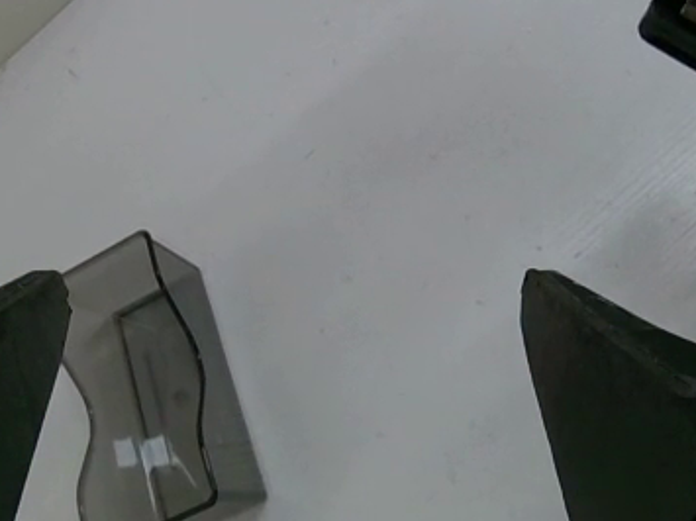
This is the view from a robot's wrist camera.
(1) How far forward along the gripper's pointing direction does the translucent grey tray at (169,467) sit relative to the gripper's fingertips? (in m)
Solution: 0.083 m
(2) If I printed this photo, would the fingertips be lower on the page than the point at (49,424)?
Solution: no
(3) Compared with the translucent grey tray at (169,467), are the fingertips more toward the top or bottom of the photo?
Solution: top
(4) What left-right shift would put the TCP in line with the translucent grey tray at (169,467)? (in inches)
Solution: left by 3.2 in
